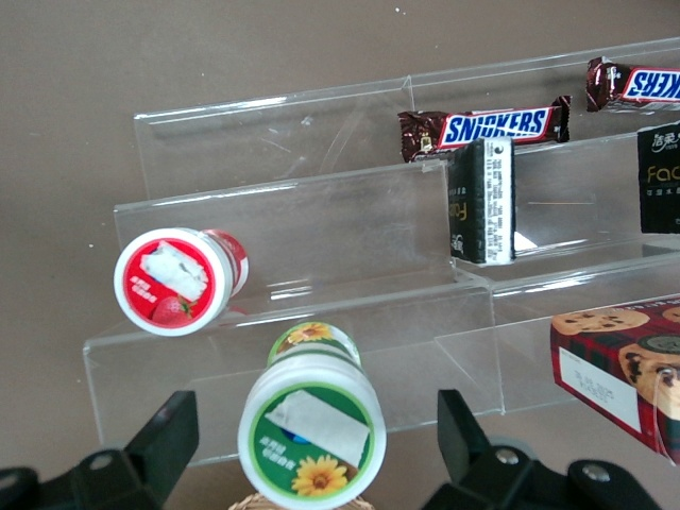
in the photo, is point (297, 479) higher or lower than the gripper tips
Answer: Point (297, 479) is lower in the photo.
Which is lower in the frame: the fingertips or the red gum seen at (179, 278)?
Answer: The fingertips are lower in the frame.
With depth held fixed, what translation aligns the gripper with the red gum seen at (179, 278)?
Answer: The move is 72 mm left and 36 mm up.
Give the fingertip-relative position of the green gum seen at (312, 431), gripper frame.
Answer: Shift 2 mm left, 8 mm down and 11 mm back.
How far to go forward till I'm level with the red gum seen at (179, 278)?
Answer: Close to 51 mm.
